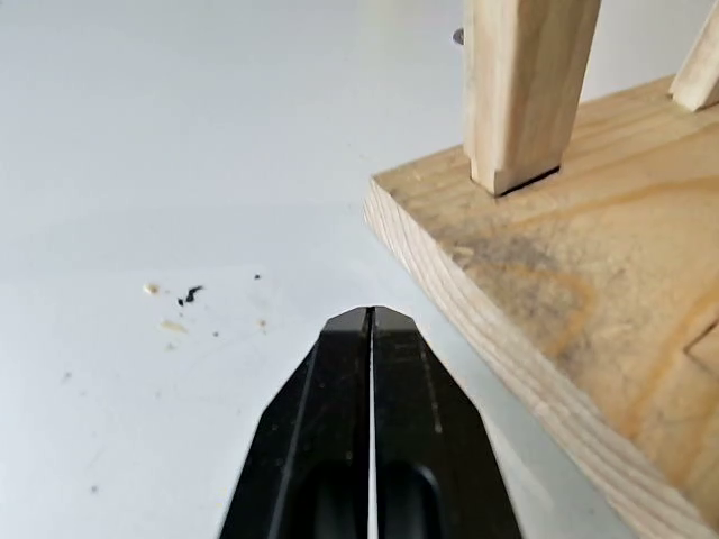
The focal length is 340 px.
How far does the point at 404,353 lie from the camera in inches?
2.78

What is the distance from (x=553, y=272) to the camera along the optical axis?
10.6 centimetres

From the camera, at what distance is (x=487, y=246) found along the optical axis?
0.116 meters

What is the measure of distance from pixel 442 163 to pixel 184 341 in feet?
0.405

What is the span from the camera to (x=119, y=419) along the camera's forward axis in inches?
4.15

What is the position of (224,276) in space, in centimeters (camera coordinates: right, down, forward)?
(-5.6, -0.7, 13.3)

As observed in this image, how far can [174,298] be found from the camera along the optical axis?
12.8 cm

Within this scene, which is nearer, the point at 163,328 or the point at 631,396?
the point at 631,396

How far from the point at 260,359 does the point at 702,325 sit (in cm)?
14.0

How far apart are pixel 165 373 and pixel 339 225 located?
86 millimetres

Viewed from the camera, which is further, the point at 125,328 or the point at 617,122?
the point at 617,122

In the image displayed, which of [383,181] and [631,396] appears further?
[383,181]

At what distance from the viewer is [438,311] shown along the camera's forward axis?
126 millimetres

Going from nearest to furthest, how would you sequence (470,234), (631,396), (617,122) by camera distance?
1. (631,396)
2. (470,234)
3. (617,122)

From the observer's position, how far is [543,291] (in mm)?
101

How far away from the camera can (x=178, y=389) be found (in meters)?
0.111

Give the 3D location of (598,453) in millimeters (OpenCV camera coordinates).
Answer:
(64, 44, 94)

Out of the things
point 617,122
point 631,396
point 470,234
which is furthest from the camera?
point 617,122

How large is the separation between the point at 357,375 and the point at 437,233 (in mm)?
72

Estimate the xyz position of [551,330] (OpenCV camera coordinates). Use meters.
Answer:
(0.052, 0.010, 0.096)

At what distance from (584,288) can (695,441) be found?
0.047m

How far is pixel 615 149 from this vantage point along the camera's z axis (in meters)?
0.148

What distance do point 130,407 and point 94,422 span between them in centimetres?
1.1
